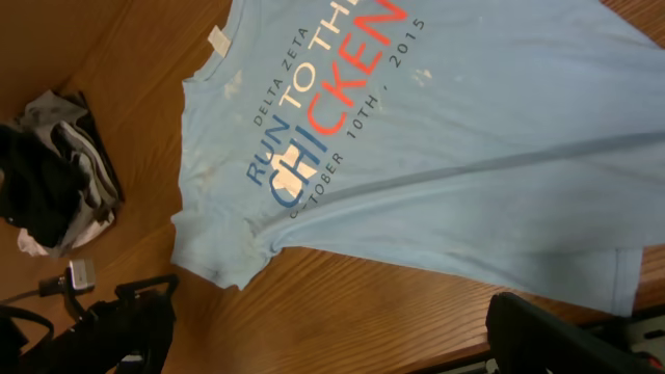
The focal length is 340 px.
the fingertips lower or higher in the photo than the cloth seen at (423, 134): lower
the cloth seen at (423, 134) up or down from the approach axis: down
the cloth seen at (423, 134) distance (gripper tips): 13.4 inches
